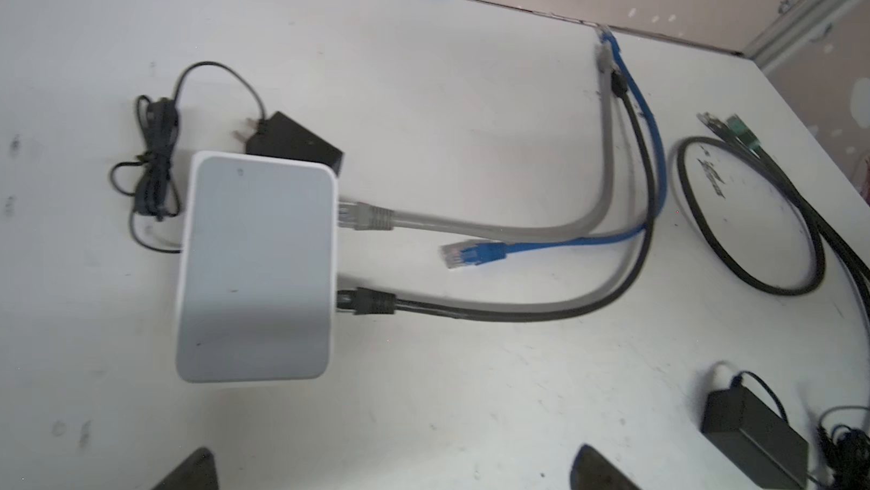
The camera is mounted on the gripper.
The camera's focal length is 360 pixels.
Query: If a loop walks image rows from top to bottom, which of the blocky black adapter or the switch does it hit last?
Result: The switch
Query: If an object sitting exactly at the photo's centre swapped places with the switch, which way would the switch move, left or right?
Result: Right
